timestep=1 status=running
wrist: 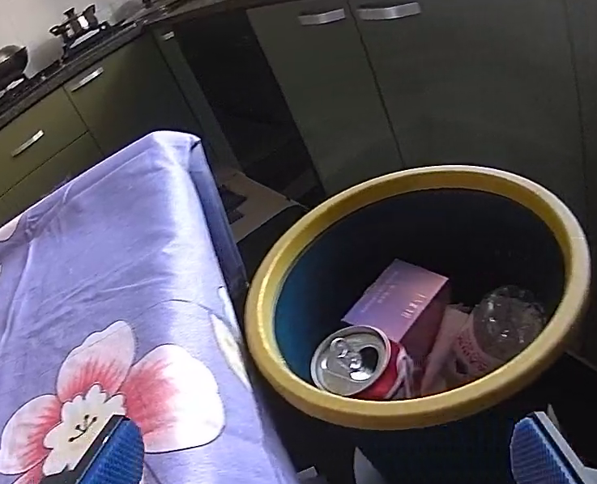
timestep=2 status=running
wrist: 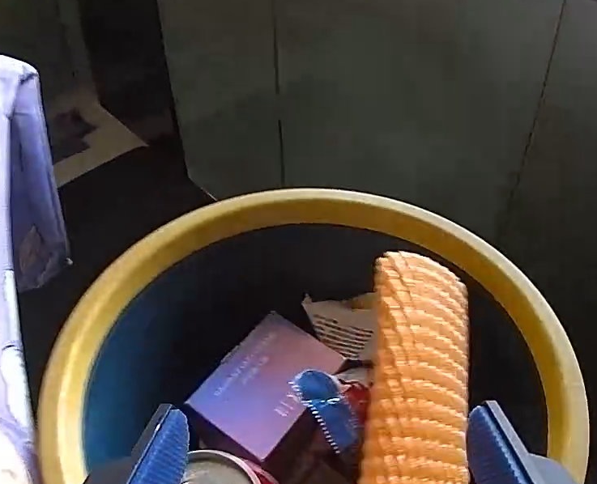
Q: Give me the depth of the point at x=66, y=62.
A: 1650 millimetres or so.
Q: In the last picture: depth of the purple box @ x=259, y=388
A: Somewhere near 253 millimetres.
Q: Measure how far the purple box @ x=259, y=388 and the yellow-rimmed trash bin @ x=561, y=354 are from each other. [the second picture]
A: Just about 153 millimetres.
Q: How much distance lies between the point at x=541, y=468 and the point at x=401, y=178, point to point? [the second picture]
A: approx 559 millimetres
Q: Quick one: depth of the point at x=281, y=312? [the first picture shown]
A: Close to 362 millimetres.
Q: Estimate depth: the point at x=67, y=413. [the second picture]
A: 198 millimetres from the camera.
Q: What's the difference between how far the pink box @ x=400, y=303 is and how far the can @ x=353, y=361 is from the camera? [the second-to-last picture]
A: Depth difference is 70 millimetres.
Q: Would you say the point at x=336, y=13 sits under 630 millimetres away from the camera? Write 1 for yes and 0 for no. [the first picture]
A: 0
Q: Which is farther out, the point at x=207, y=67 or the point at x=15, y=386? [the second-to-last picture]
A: The farther one is the point at x=207, y=67.
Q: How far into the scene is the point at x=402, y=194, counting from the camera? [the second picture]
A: Somewhere near 633 millimetres.
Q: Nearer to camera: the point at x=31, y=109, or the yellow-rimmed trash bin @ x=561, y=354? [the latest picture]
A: Going with the yellow-rimmed trash bin @ x=561, y=354.
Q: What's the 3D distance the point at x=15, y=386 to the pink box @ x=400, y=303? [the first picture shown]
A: 299 millimetres or so.
